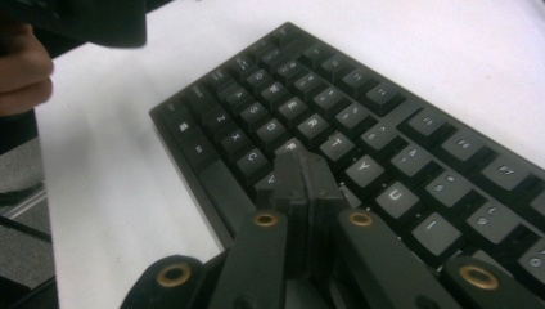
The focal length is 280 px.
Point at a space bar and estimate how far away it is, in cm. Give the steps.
Position in the image: (232, 202)
Endpoints: (213, 204), (242, 188)
Size in pixels = √((242 - 213)² + (204 - 188)²) = 33 px
True size ≈ 1.7 cm
Distance = focal length × true size / size in pixels = 280 × 1.7 / 33 = 14.4 cm
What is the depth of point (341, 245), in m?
0.068
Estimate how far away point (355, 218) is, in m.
0.071
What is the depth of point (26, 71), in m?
0.151
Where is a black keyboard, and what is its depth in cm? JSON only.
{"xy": [289, 98], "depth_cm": 16.9}
